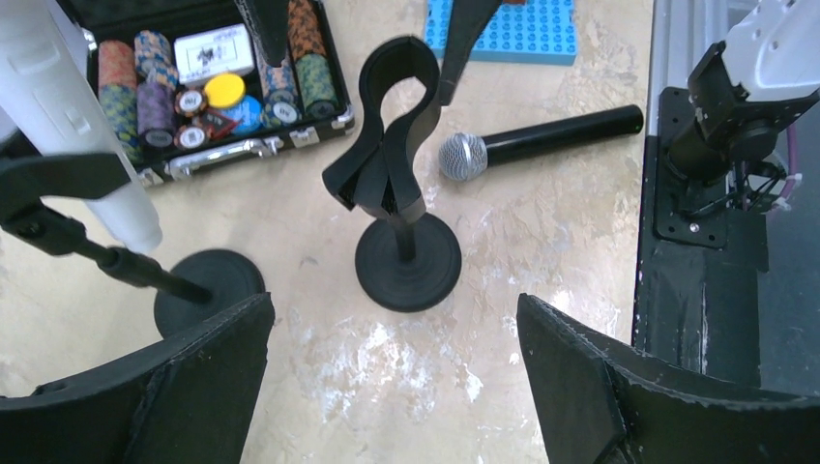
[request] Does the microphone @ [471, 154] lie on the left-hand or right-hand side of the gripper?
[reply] Right.
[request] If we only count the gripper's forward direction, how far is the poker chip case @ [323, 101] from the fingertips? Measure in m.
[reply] 0.34 m.
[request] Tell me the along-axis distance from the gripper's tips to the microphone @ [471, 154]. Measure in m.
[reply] 0.26 m.
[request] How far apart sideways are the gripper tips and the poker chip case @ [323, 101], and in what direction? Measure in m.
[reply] 0.09 m to the left.
